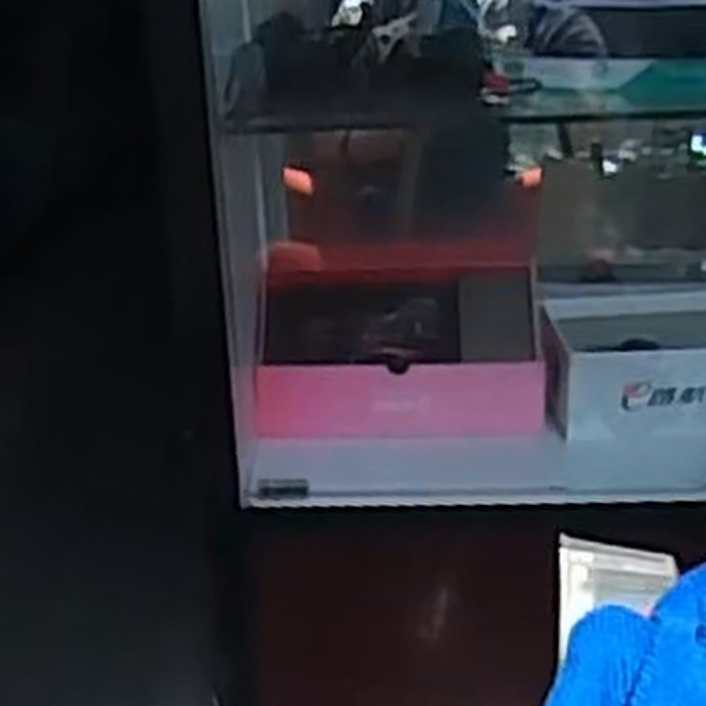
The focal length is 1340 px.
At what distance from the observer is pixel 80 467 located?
2.24 m

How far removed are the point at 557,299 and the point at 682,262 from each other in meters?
0.24

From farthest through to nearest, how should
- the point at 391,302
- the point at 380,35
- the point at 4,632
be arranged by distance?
the point at 380,35 > the point at 4,632 > the point at 391,302

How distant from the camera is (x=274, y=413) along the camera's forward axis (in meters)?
1.19

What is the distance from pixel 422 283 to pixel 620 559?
95.2cm

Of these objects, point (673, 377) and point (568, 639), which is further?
point (673, 377)

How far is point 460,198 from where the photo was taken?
2.48 metres

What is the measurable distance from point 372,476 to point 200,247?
0.27 m

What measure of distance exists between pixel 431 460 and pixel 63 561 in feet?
3.67

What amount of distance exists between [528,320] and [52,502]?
4.107ft

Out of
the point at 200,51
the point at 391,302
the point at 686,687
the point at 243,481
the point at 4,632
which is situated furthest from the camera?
the point at 4,632

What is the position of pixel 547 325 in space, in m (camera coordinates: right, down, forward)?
(0.175, -0.025, 1.201)

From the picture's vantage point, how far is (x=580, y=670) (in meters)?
0.25

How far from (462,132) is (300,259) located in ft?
2.14

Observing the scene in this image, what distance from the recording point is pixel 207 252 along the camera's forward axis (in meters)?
1.02

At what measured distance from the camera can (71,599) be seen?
203.8 cm

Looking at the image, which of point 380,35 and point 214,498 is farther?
point 380,35

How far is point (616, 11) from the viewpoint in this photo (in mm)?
2352

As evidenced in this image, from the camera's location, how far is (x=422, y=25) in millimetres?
2221

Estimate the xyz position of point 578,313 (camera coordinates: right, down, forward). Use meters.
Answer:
(0.212, -0.037, 1.258)

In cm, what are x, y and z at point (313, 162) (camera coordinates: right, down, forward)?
(-7.1, -34.0, 242.7)

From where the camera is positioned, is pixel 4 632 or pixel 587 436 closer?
pixel 587 436

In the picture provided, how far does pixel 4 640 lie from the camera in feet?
6.31
